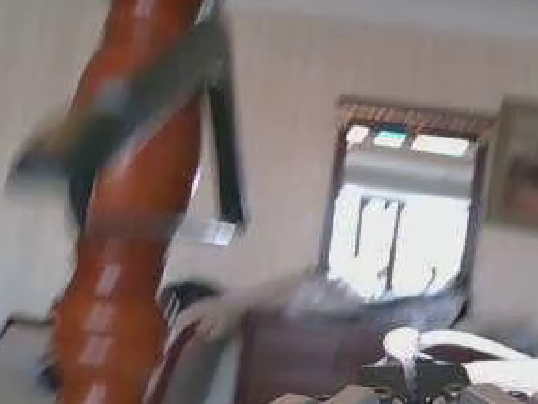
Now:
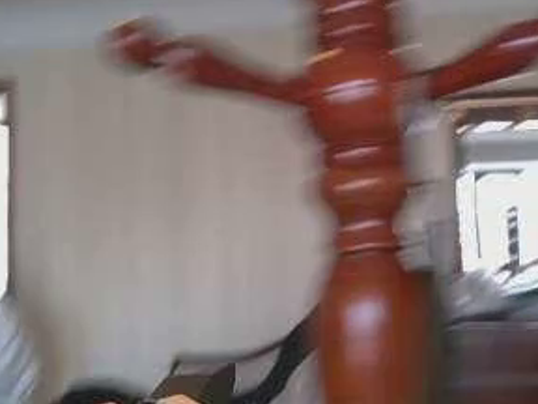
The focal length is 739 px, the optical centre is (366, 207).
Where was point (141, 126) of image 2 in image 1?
[19, 71]
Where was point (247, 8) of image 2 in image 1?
out of view
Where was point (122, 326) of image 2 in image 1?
out of view
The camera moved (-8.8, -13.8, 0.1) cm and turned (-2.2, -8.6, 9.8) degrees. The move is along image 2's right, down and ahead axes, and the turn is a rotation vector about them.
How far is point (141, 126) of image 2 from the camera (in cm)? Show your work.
Match in image 1: (19, 71)
Lens distortion: small
Without the rotation = (19, 71) rotated by (2.2, 8.6, -9.8) degrees = (125, 99)
Parallax in y = 99 - 126 = -27 px
Pixels from centre = 99 - 207 = -108 px
Depth = (focal length * move down - pixels from centre * move ahead) / parallax = (739 * (-13.8) - (-108) * 0.1) / (-27) = (-10198.2 - (-10.8)) / (-27) = -10187.4 / (-27) = 377.3 cm
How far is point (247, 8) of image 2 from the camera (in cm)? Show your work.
Match in image 1: out of view, so can't triangulate
Estimated depth ≈ 370.6 cm
